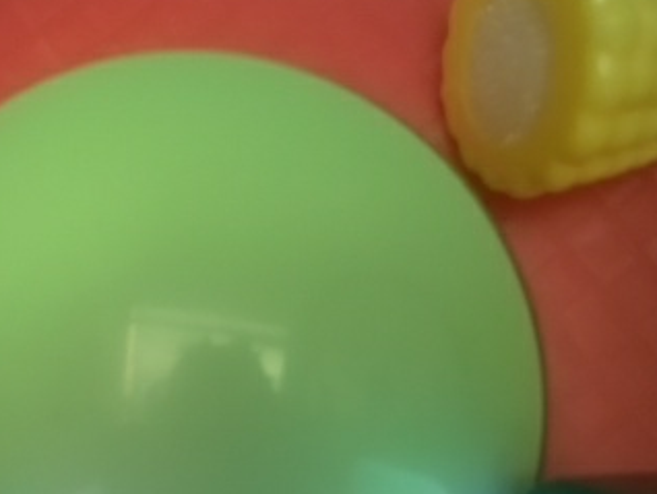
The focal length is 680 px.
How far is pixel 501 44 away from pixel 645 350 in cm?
4.8

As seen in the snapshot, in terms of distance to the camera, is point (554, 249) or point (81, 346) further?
point (554, 249)

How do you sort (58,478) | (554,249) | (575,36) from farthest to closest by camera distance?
(554,249), (575,36), (58,478)

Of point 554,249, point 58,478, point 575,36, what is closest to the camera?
point 58,478

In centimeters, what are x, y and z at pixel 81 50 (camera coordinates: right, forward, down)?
(-3.7, 10.2, -3.0)

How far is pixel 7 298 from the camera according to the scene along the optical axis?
5.9 cm

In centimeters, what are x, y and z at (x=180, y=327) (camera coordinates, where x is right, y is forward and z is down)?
(-1.3, 6.0, 0.7)

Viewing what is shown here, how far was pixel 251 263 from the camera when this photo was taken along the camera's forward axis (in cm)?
6.2

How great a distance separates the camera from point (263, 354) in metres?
0.060

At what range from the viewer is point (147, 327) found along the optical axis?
5.9 cm

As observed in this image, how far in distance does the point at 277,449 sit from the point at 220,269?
0.056 ft

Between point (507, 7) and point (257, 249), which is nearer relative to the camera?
point (257, 249)

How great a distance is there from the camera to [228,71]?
0.222ft

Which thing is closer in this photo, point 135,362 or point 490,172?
point 135,362

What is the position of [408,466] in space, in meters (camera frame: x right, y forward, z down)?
(0.008, 0.062, 0.020)

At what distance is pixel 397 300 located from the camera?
0.064m

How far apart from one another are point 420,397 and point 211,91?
0.115 ft

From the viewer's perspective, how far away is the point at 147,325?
0.060 meters

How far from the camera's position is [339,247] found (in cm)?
6.4

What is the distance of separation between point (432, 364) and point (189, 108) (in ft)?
0.109

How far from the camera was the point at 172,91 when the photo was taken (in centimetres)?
6.6

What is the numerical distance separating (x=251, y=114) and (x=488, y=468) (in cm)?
4.1

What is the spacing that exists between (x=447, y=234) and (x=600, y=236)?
0.045 m
